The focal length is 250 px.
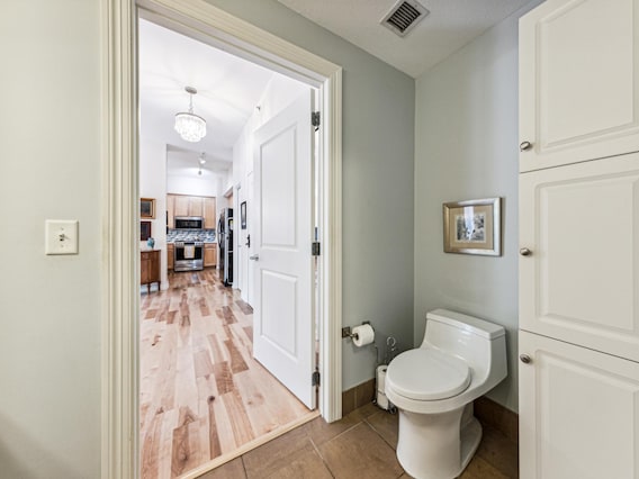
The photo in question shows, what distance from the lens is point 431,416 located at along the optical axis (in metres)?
1.10

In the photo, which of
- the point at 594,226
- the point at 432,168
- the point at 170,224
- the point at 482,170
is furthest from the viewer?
the point at 170,224

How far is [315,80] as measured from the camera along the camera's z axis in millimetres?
1486

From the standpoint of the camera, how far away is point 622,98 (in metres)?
0.76

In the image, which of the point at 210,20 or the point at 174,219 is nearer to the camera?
the point at 210,20

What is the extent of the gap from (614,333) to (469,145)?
118 centimetres

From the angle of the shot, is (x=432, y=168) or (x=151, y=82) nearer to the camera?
(x=432, y=168)

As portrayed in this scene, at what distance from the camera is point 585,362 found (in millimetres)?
826

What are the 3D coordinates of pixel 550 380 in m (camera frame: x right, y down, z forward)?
(0.88, 0.53, 0.91)

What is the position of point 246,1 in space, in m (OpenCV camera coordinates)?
(-0.34, -1.15, 1.24)

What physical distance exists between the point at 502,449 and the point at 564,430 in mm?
554

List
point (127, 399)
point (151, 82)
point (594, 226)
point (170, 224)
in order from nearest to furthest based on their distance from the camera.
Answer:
point (594, 226), point (127, 399), point (151, 82), point (170, 224)

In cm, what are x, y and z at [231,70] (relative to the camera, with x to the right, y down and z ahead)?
(-85, -165, 251)

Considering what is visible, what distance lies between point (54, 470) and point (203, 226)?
751cm

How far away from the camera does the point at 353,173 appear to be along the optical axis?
158 cm

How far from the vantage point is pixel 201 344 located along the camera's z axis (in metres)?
2.64

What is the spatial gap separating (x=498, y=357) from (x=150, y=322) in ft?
12.1

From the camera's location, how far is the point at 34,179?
2.93 feet

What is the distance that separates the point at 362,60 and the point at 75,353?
2054mm

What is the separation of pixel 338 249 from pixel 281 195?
2.07ft

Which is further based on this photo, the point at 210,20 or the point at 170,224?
the point at 170,224

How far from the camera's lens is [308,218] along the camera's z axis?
1.57 m

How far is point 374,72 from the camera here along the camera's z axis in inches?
65.9
